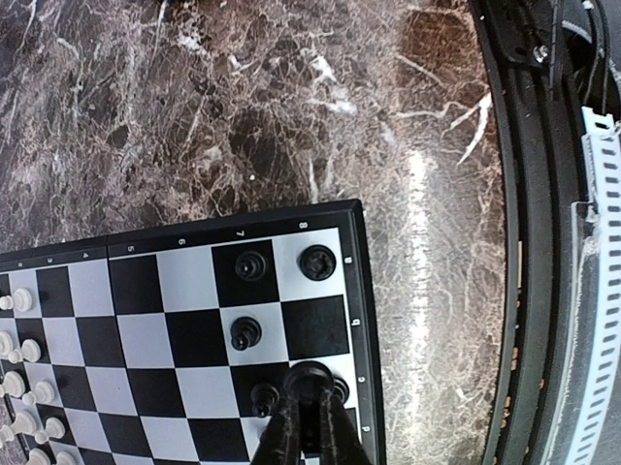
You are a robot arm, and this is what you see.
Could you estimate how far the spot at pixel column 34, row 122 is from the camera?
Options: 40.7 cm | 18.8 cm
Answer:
18.8 cm
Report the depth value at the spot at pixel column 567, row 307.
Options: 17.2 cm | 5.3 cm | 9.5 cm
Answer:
17.2 cm
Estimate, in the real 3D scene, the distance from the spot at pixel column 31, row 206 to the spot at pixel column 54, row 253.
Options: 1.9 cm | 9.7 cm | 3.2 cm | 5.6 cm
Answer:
5.6 cm
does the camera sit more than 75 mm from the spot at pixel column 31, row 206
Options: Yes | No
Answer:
Yes
